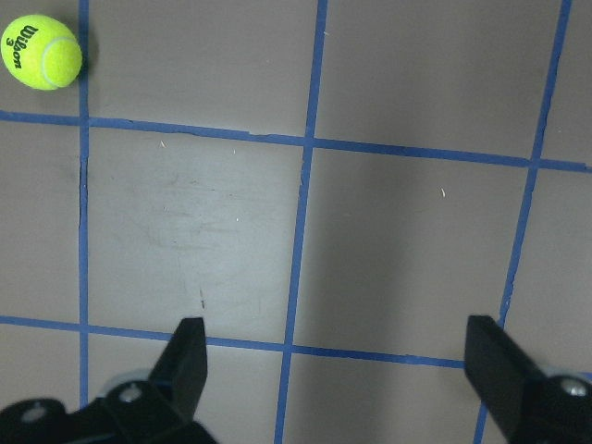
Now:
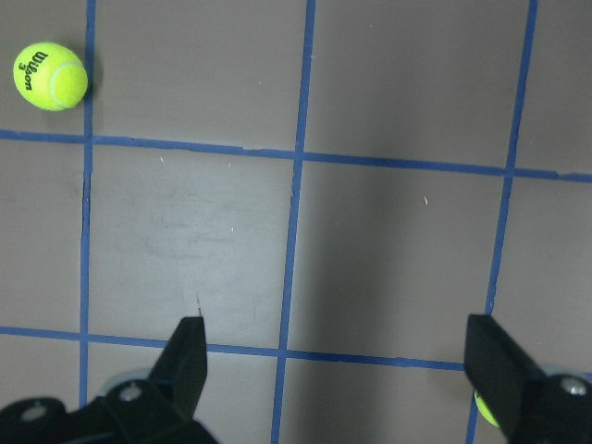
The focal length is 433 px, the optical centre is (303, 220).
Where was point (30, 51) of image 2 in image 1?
[18, 25]
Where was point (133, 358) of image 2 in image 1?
[134, 350]
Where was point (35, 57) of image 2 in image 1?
[24, 32]
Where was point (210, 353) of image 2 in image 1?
[213, 349]
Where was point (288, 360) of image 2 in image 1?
[293, 355]
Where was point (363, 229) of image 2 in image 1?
[375, 222]
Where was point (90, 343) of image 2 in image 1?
[90, 335]
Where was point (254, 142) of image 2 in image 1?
[261, 127]
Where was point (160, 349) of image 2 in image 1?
[162, 344]
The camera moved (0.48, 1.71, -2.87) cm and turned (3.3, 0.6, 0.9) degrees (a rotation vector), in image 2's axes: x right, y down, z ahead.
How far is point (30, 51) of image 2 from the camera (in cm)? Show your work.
In image 1: (18, 25)
Lens distortion: small
Without the rotation = (18, 25) rotated by (-3.3, -0.6, -0.9) degrees = (15, 57)
Parallax in x = 15 − 30 = -15 px
Pixels from centre = 15 − 303 = -288 px
Depth = (focal length × move right − pixels from centre × move ahead) ÷ parallax = (433 × 0.48 − (-288) × (-2.87)) ÷ (-15) = (207.84 − 826.56) ÷ (-15) = -618.72 ÷ (-15) = 41.2 cm
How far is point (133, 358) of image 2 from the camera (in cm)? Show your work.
In image 1: (134, 350)
Lens distortion: small
Without the rotation = (134, 350) rotated by (-3.3, -0.6, -0.9) degrees = (128, 381)
Parallax in y = 381 − 358 = 23 px
Pixels from centre = 381 − 220 = 161 px
Depth = (focal length × move down − pixels from centre × move ahead) ÷ parallax = (433 × 1.71 − 161 × (-2.87)) ÷ 23 = (740.43 − (-462.07)) ÷ 23 = 1202.5 ÷ 23 = 52.3 cm
